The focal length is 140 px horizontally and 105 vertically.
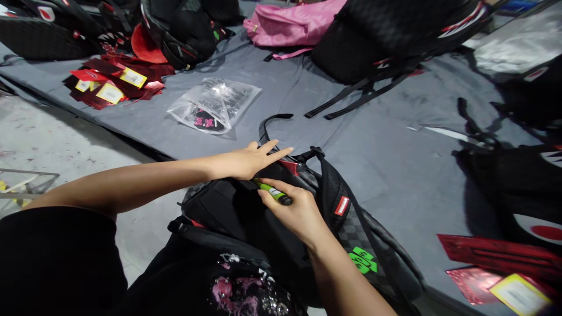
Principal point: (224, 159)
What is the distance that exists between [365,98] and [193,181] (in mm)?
810

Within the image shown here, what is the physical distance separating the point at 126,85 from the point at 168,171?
629mm

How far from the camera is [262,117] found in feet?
1.66

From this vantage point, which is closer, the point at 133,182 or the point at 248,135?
the point at 133,182

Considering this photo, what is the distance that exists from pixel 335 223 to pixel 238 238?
23.1 cm

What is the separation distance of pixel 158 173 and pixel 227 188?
0.571 feet

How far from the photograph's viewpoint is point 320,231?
18.6 centimetres

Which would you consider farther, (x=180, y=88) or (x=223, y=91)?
(x=180, y=88)

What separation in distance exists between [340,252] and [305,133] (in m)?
0.43

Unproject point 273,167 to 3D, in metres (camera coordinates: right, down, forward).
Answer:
(0.105, 0.024, 0.299)

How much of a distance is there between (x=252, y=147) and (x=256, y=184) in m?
0.10

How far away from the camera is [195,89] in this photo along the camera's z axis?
0.44 meters

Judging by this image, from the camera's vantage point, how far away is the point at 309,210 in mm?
198

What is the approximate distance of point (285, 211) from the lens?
207 mm

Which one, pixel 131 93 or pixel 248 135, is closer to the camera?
pixel 248 135

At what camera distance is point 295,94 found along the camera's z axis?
572mm

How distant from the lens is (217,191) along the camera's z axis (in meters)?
0.31

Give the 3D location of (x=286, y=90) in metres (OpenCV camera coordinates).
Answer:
(0.257, -0.381, 0.583)

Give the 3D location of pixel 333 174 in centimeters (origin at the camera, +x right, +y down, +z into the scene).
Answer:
(21.4, 4.1, 27.3)

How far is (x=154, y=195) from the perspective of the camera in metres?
0.19

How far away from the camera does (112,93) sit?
20.91 inches

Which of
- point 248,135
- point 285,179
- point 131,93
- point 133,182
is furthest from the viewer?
point 131,93

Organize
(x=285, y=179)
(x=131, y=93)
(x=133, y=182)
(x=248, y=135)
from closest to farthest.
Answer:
(x=133, y=182) < (x=285, y=179) < (x=248, y=135) < (x=131, y=93)
